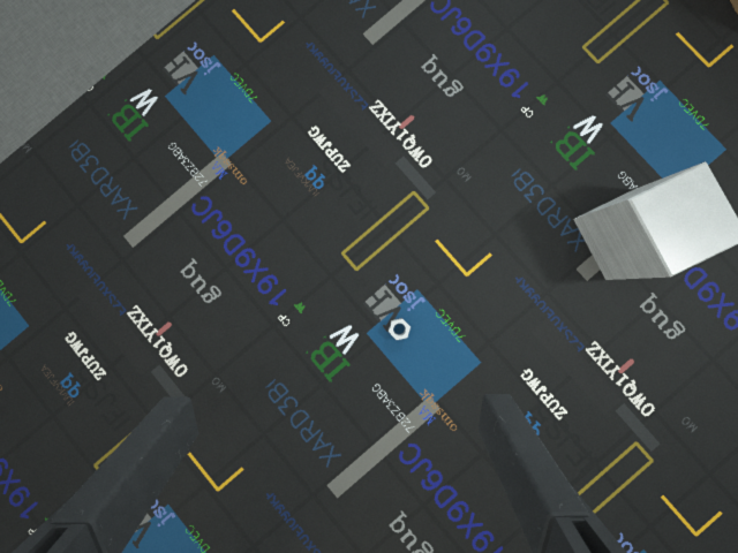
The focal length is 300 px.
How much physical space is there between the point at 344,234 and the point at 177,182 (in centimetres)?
12.7

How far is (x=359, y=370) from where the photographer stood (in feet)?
0.685

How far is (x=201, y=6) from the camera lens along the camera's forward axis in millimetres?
223

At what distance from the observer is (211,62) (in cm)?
22.1

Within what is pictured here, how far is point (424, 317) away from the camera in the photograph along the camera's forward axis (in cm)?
20.9

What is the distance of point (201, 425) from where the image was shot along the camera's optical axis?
20.9 cm

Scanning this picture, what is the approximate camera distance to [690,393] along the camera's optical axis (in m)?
0.203

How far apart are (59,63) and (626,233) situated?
183.6cm

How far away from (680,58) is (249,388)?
0.384 metres

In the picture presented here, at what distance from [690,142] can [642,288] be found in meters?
0.109

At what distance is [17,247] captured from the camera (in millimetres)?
218

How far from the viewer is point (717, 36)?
0.214 meters

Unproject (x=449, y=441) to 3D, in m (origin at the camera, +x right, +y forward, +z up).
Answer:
(0.055, 0.205, -0.113)

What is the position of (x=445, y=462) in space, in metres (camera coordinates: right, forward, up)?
(0.052, 0.205, -0.127)

